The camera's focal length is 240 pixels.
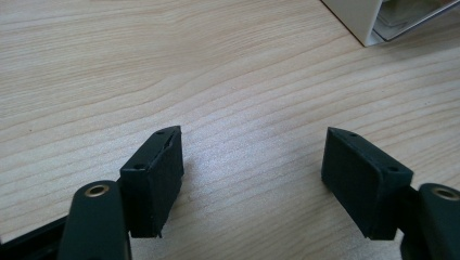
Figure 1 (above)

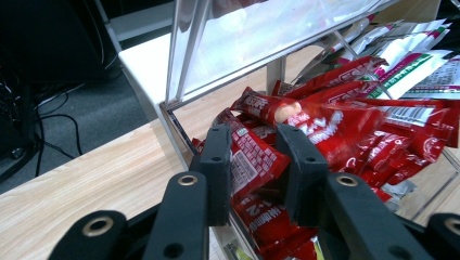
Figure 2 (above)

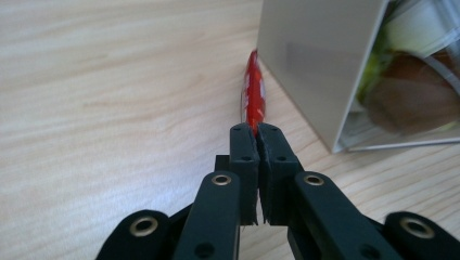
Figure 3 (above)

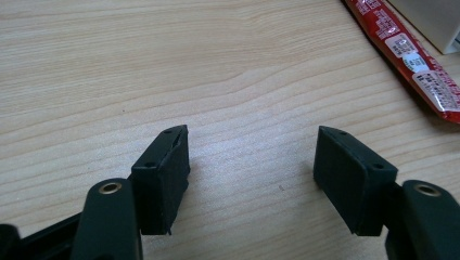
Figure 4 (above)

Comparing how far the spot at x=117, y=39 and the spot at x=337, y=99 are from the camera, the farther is the spot at x=117, y=39.
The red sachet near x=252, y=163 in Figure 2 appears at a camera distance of 9 centimeters.
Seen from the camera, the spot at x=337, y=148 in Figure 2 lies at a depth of 10 centimeters.
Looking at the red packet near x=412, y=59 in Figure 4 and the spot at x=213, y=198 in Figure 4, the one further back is the red packet near x=412, y=59 in Figure 4.
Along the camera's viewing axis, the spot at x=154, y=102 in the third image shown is 19 centimeters out.
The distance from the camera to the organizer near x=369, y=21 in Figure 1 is 14 centimeters.
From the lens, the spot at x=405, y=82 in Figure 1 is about 13 centimeters away.
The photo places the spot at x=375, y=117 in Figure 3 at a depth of 14 centimeters.
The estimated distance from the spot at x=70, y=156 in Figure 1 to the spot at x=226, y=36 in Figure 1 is 11 centimeters.
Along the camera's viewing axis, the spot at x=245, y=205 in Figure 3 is 8 centimeters out.
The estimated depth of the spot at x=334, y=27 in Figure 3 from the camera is 13 centimeters.
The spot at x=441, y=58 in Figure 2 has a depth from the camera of 17 centimeters.
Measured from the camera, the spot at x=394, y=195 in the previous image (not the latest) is 16 centimeters away.
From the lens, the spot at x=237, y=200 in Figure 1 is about 10 centimeters away.
